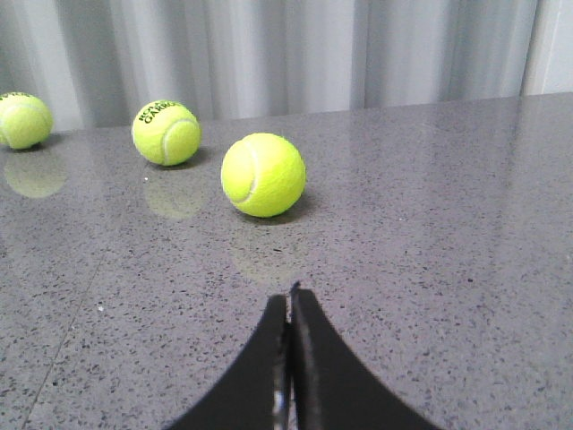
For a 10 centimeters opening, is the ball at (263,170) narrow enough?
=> Yes
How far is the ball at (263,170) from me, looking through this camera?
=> Along the camera's viewing axis, the ball at (263,170) is 323 millimeters out.
